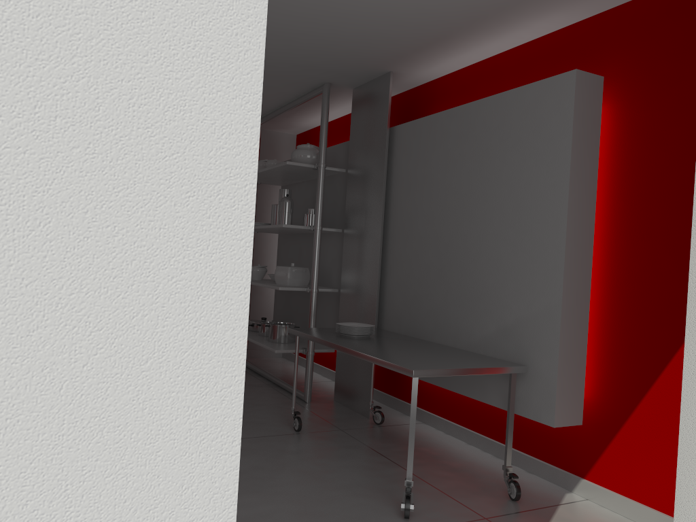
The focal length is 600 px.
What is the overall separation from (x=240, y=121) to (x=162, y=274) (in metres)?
0.22

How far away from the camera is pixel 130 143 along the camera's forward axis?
28.7 inches

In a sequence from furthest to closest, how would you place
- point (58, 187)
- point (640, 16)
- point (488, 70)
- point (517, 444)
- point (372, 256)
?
point (372, 256), point (488, 70), point (517, 444), point (640, 16), point (58, 187)

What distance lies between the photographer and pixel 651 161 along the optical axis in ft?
9.69

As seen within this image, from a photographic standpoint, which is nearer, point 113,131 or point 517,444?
point 113,131

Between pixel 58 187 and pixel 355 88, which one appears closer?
pixel 58 187

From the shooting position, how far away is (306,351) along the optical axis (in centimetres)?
489

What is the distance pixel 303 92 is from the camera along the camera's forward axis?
523 centimetres

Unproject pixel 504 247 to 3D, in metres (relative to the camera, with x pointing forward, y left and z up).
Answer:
(3.41, -0.89, 0.08)

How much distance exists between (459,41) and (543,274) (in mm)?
1641

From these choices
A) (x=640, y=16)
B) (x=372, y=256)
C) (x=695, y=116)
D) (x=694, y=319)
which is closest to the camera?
(x=694, y=319)

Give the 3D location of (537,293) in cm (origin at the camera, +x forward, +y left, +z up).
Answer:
(317, -100, -17)

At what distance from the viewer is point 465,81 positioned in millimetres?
4280

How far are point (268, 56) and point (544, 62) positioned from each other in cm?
191

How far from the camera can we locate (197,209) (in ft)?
2.52

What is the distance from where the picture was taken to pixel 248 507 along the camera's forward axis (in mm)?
2801

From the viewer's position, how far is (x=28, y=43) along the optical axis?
675mm

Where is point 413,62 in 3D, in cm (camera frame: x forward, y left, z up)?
(427, -47, 140)

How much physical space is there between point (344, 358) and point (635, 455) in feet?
7.97

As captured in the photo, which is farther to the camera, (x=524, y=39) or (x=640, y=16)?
(x=524, y=39)

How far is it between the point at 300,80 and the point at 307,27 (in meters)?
1.14

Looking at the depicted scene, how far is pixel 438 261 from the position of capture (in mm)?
3949

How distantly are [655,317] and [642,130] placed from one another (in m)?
0.93
